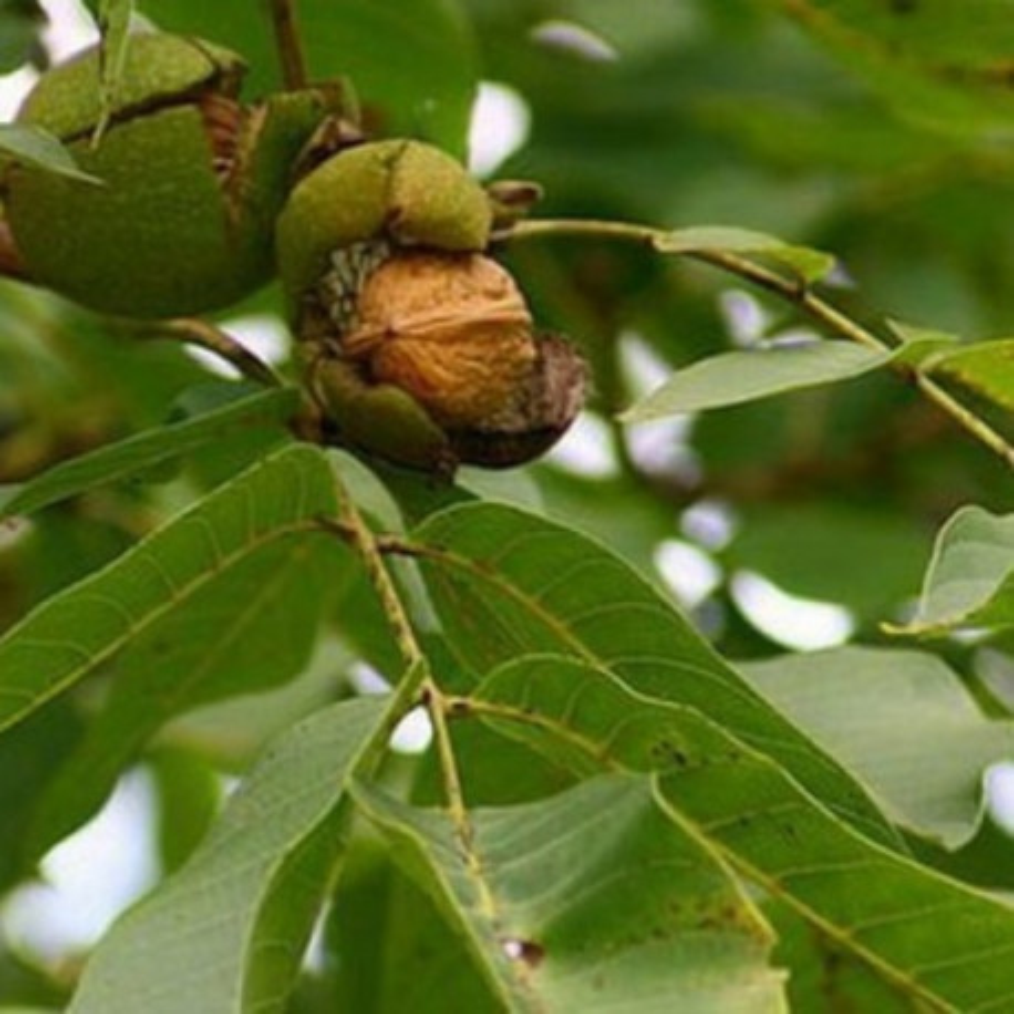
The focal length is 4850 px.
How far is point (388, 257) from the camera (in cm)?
75.7
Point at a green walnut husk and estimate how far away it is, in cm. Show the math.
Pixel: (419, 317)
Opposite edges: (326, 162), (512, 463)
Size in pixels = √((512 − 326)² + (463 − 162)²) = 354 px
Physical size ≈ 5.5 cm
Distance from the camera = focal length × physical size / size in pixels = 4850 × 5.5 / 354 = 75.4 cm
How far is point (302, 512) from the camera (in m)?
0.75
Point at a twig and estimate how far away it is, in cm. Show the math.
Pixel: (410, 654)
Opposite edges: (344, 490), (481, 880)
Size in pixels = √((481 − 344)² + (880 − 490)²) = 413 px
Physical size ≈ 6.1 cm
Distance from the camera = focal length × physical size / size in pixels = 4850 × 6.1 / 413 = 71.6 cm
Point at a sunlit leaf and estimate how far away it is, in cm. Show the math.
Pixel: (603, 625)
Opposite edges: (421, 528), (895, 837)
Size in pixels = √((895 − 421)² + (837 − 528)²) = 566 px
Physical size ≈ 8.6 cm
Distance from the camera = focal length × physical size / size in pixels = 4850 × 8.6 / 566 = 73.7 cm
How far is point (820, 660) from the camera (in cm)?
83.6
